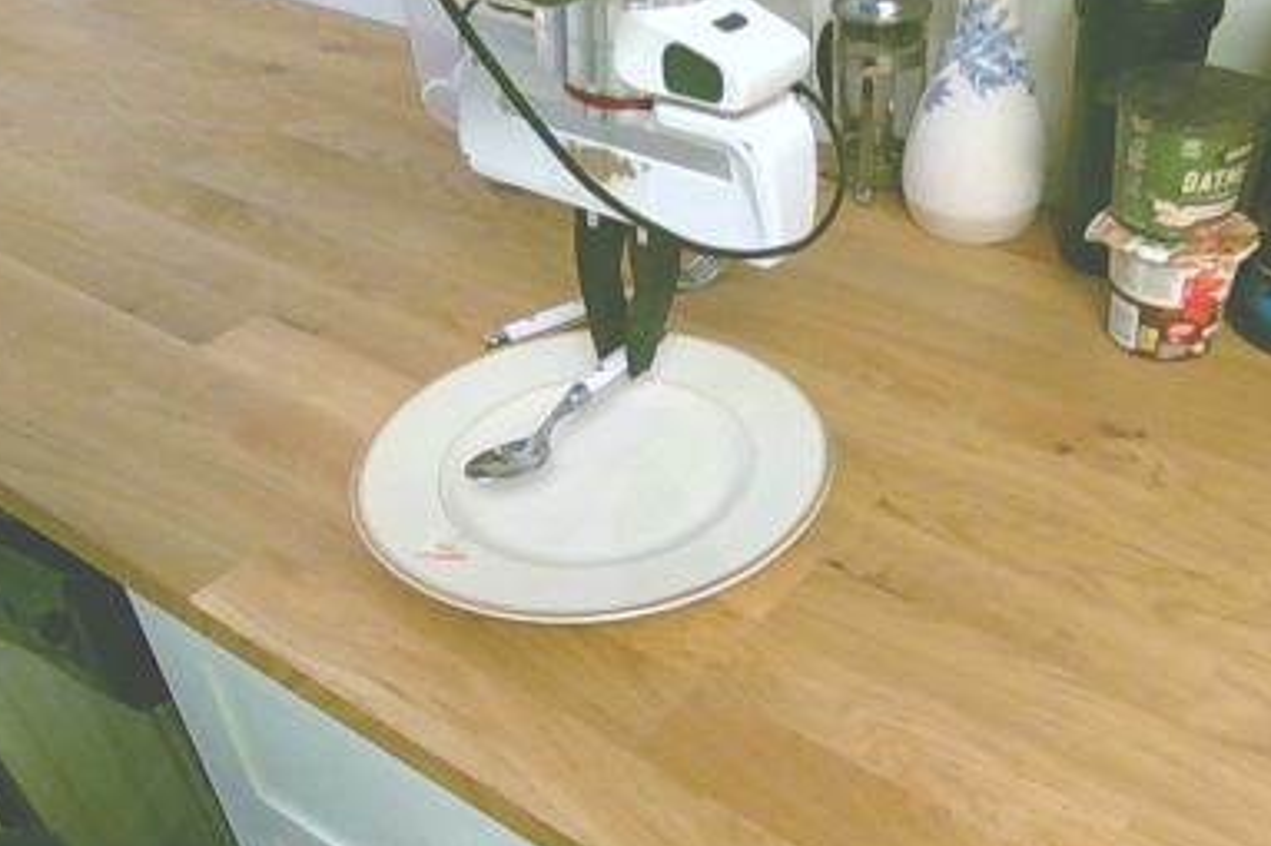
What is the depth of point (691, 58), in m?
0.57
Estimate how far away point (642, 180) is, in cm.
63.7
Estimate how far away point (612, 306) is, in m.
0.70
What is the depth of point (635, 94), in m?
0.61
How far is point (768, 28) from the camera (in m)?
0.60
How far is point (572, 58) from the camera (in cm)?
58.9
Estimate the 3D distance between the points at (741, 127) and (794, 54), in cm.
4.5
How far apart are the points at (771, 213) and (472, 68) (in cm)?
17.9
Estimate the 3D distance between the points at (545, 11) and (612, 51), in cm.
3.7
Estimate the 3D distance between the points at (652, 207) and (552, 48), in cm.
8.8
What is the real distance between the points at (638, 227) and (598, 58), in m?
0.10
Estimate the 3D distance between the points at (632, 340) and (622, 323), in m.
0.01
